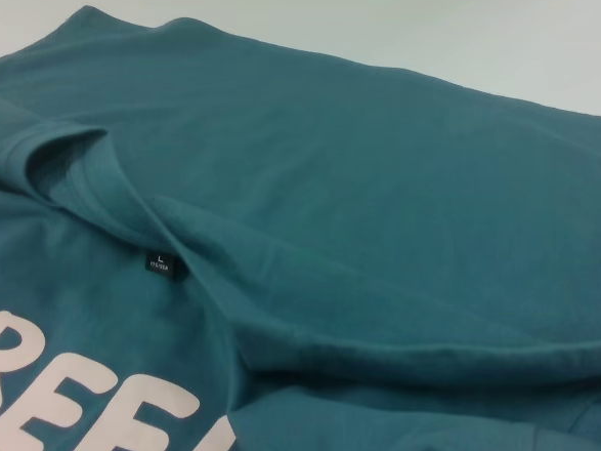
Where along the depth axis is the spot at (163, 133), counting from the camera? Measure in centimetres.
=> 45.2
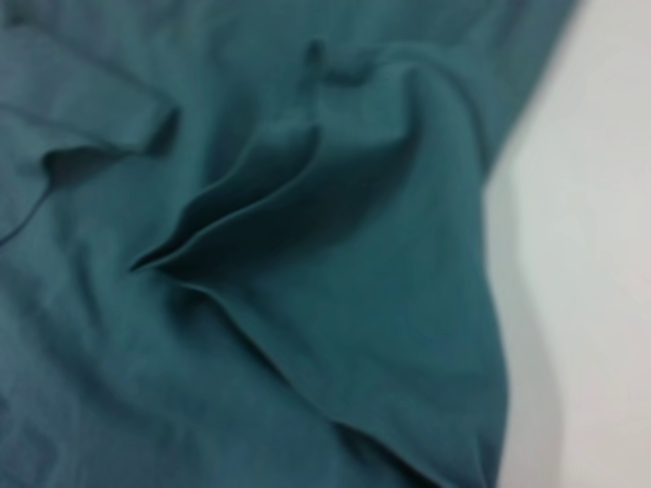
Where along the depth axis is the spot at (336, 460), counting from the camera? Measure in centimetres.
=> 24.5
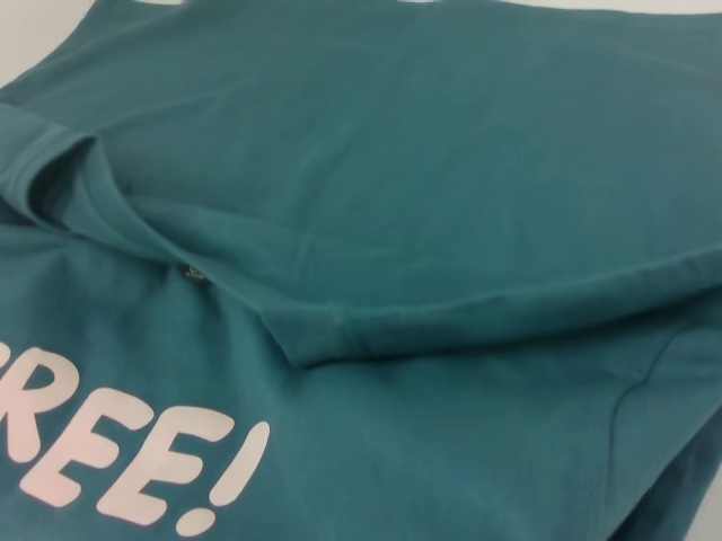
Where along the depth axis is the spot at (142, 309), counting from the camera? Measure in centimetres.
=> 33.8
